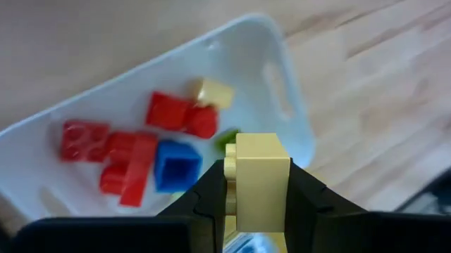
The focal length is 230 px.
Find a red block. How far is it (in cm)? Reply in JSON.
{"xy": [85, 133], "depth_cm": 18.1}
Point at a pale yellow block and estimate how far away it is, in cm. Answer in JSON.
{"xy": [262, 154], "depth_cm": 8.5}
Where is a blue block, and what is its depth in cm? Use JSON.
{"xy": [177, 159], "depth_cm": 18.7}
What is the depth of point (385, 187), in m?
0.406
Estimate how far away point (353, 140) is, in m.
0.343
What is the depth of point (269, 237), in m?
0.295
